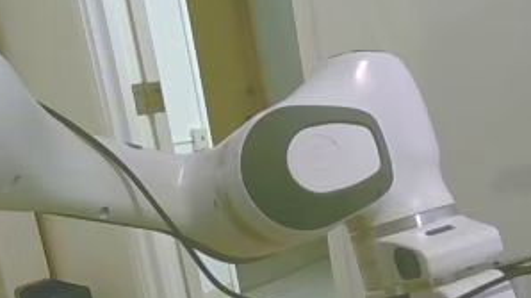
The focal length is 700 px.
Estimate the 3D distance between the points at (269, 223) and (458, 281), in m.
0.132
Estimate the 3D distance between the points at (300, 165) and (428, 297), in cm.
12.9
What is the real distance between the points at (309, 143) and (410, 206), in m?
0.095
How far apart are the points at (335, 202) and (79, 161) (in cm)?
18.6
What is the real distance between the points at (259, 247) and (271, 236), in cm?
3.7
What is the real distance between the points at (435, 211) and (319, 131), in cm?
11.0
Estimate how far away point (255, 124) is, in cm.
46.3
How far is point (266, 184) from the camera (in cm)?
45.2
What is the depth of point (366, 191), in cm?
48.0
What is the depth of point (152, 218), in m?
0.531
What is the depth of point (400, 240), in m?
0.504
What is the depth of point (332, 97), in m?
0.498
